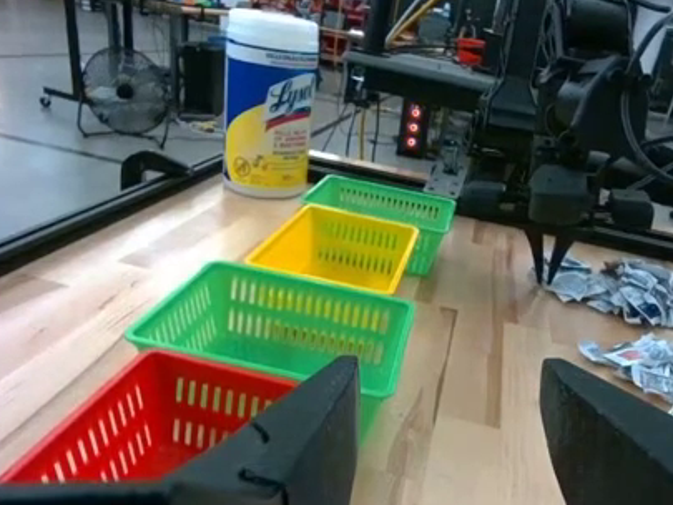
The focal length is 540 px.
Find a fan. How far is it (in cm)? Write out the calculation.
Position in the image: (125, 82)
Edges: (83, 92), (168, 92)
Size in the image = 168 − 83 = 85 px
Actual size ≈ 50.0 cm
Distance from the camera = focal length × actual size ÷ size in the image = 540 × 50.0 ÷ 85 = 317.6 cm
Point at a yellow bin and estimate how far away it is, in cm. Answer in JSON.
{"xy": [336, 246], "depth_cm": 50.0}
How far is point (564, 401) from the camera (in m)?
0.093
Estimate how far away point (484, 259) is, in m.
0.496
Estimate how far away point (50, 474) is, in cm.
21.9
